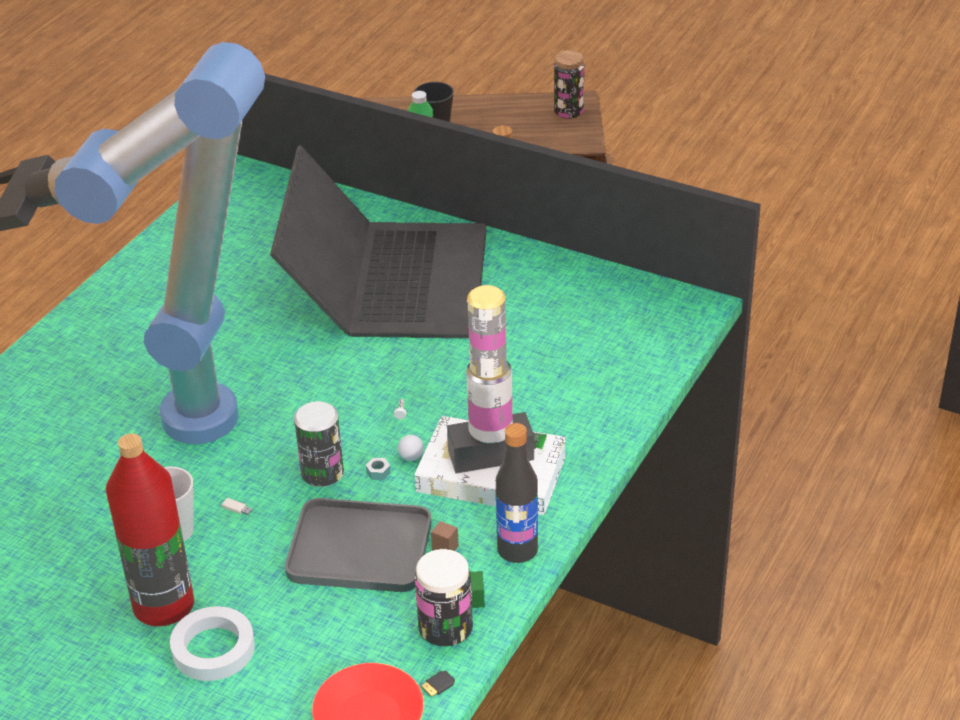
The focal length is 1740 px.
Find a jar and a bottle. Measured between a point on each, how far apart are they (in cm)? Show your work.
Jar: pixel (443, 598), depth ≈ 233.4 cm
Bottle: pixel (149, 536), depth ≈ 233.3 cm
Offset across the image ≈ 40.2 cm
Depth offset = 233.4 - 233.3 = 0.1 cm
Distance = √(offset across the image² + depth offset²) = √(40.2² + 0.1²) = 40.2 cm
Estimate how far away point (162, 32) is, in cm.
557.9
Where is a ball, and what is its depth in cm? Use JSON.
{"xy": [410, 447], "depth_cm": 266.8}
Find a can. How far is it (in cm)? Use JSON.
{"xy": [487, 331], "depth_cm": 245.5}
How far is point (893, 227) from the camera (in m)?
4.653
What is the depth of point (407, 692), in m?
2.324
